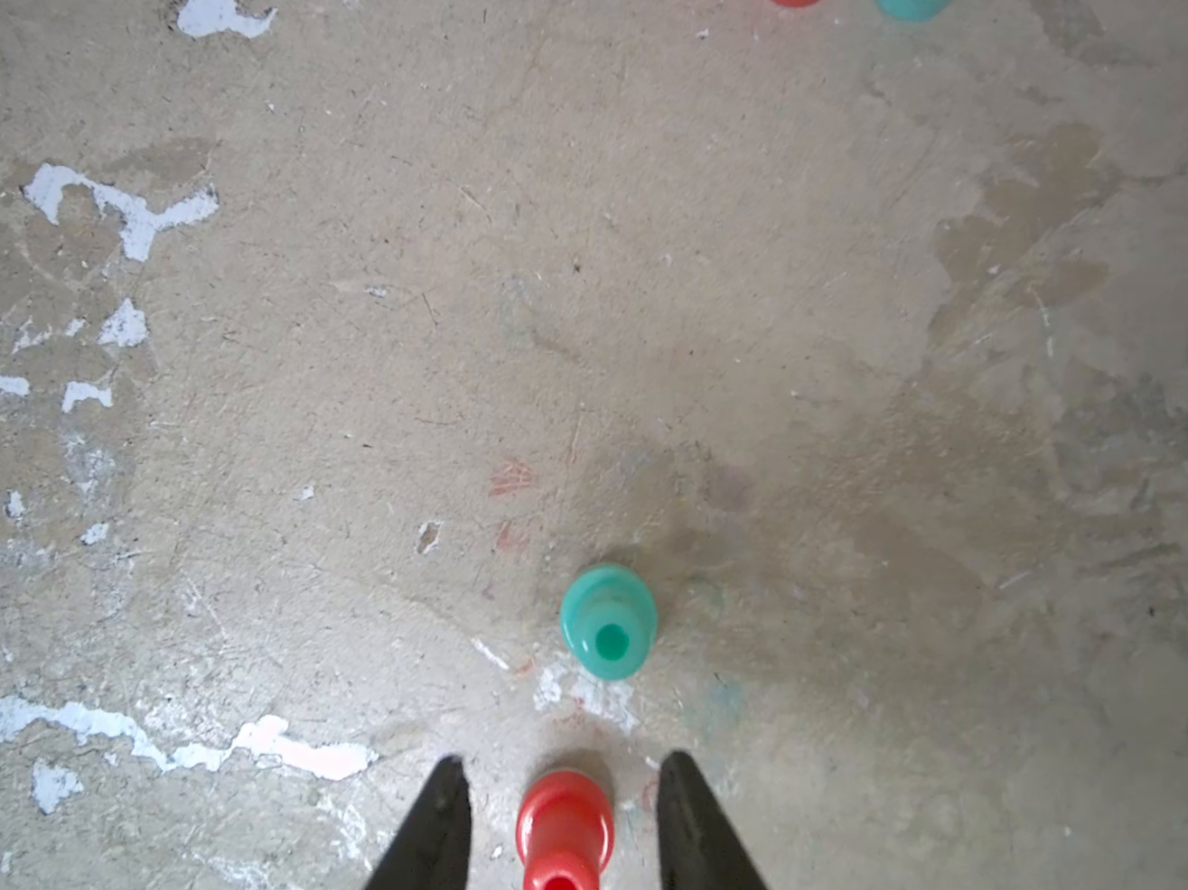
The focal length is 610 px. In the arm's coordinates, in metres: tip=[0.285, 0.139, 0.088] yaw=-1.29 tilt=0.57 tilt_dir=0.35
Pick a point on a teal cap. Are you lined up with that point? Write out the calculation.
Teal cap: pixel (608, 616)
Going straight down, the gripper lands at: (574, 665)
Offset right in the image ~ 0.008 m
Offset up in the image ~ 0.018 m
Image right, in the arm's axes = (cos(yaw), sin(yaw)) = (cos(-1.29), sin(-1.29)) = (0.277, -0.961)
Image up, in the arm's axes = (-sin(yaw), cos(yaw)) = (0.961, 0.277)
Move = offset right * image right + offset up * image up = 0.008 * (0.277, -0.961) + 0.018 * (0.961, 0.277) = (0.020, -0.003) m
New position = tip + move = (0.285, 0.139) + (0.020, -0.003) = (0.305, 0.136) m
Length of the move = sqrt(0.020**2 + (-0.003)**2) = 0.02022 m
Lined up (within 0.02 m)? 0.02022 >= 0.02, so no
